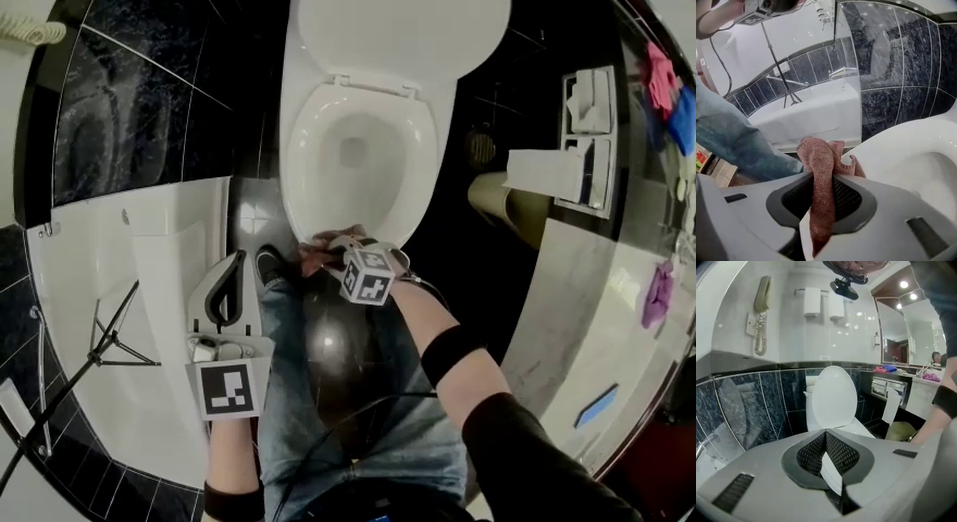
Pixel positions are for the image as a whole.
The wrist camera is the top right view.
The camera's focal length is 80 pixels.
| estimated depth of the cloth at (819, 158) (cm) | 10 |
| less depth (the point at (889, 70) vs the point at (776, 84)) | point at (889, 70) |
| farther from viewpoint the point at (833, 119) vs the point at (831, 146) | point at (833, 119) |
| the point at (878, 62) distance to camera (cm) | 25 |
| distance the point at (776, 84) to the cloth at (819, 158) (cm) | 127 |
| the point at (834, 183) depth (from camera) (cm) | 9 |
| 3D distance between the point at (878, 62) and the point at (834, 183) (cm) | 44 |
